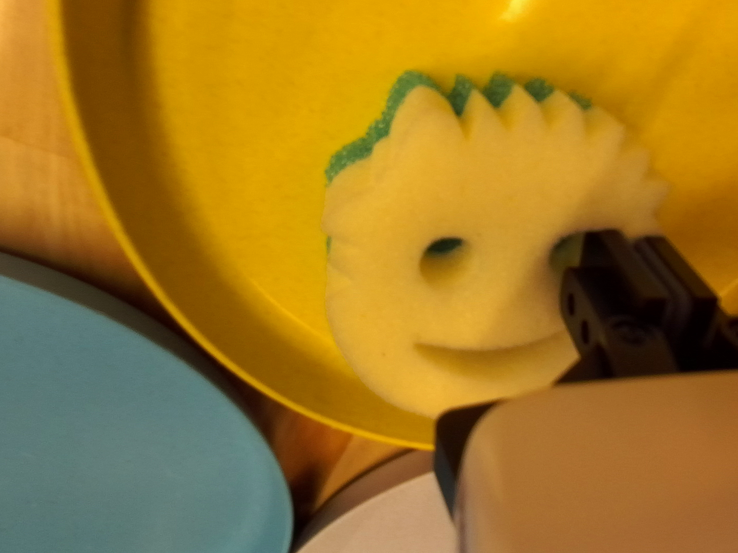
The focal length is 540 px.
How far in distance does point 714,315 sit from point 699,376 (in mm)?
44

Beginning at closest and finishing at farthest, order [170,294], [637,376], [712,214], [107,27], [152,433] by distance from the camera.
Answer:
1. [637,376]
2. [107,27]
3. [170,294]
4. [712,214]
5. [152,433]

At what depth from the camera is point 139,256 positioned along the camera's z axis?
0.15 m

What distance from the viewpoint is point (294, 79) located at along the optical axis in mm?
150

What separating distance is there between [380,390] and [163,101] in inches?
3.98

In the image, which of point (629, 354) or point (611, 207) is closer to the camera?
point (629, 354)

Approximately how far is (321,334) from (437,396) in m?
0.05

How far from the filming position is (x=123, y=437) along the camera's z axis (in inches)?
8.58

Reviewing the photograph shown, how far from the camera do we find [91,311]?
16.0 centimetres

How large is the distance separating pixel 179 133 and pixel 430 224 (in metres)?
0.07

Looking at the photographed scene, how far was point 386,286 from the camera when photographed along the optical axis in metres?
0.15

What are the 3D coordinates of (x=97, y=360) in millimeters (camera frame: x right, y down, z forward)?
(-95, 29, 196)

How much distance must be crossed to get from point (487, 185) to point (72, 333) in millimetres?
145

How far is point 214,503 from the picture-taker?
0.25 m

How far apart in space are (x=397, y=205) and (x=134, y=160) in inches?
2.75

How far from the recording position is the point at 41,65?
147 millimetres

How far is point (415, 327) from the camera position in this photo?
15.5 cm

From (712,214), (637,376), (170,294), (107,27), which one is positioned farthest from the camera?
(712,214)

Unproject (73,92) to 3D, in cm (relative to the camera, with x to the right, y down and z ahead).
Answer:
(-6.7, -4.2, 12.6)

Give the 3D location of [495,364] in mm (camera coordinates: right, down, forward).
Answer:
(39, 27, 165)

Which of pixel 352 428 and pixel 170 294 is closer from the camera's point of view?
pixel 170 294

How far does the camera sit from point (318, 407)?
0.612 ft

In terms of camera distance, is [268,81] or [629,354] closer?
[629,354]
